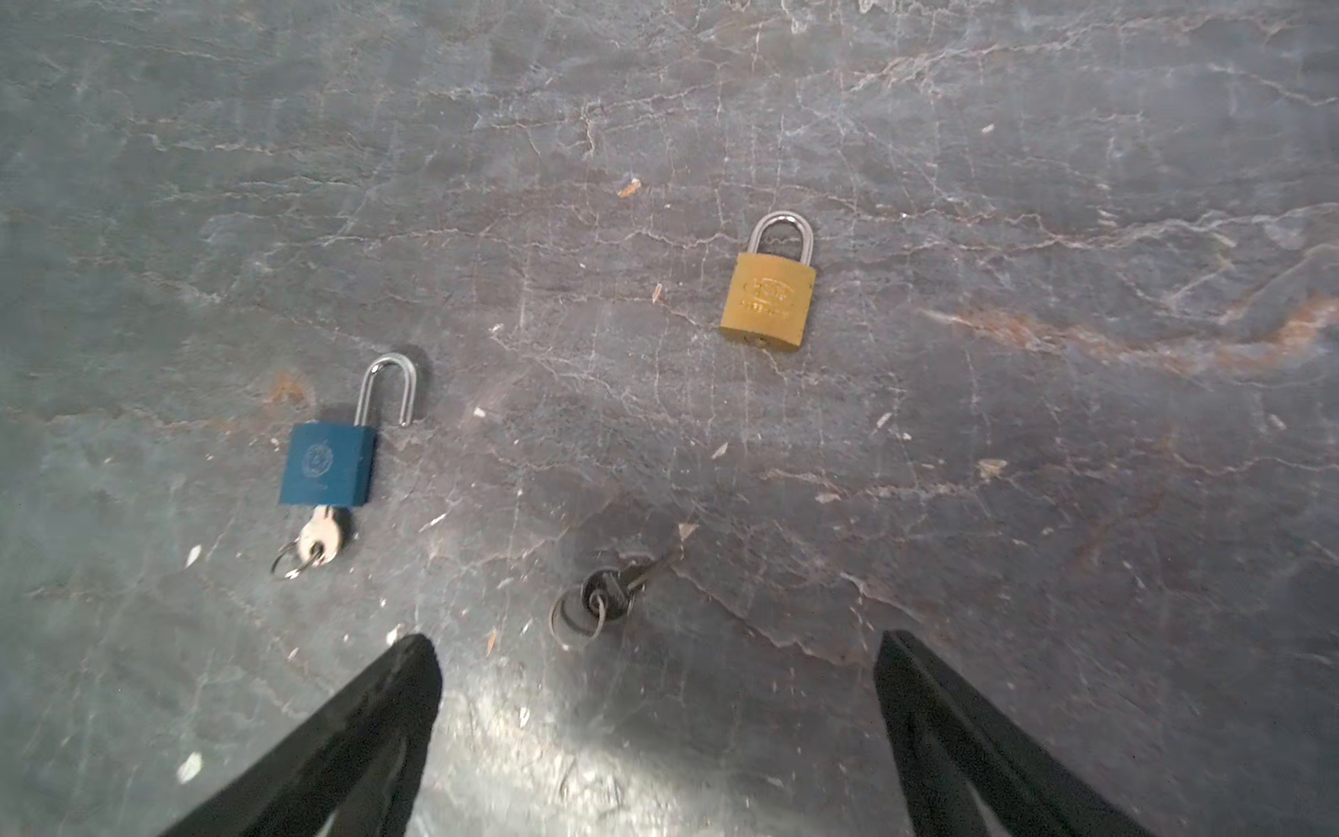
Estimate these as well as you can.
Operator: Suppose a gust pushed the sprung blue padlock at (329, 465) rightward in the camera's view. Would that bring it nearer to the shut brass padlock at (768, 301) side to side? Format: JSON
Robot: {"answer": "yes"}
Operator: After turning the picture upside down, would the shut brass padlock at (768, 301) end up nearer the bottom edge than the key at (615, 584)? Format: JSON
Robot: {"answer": "yes"}
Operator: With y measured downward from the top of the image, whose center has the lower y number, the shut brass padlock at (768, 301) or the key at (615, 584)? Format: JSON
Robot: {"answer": "the shut brass padlock"}
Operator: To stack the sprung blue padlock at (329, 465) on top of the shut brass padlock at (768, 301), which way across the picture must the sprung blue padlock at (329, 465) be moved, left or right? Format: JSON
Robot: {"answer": "right"}
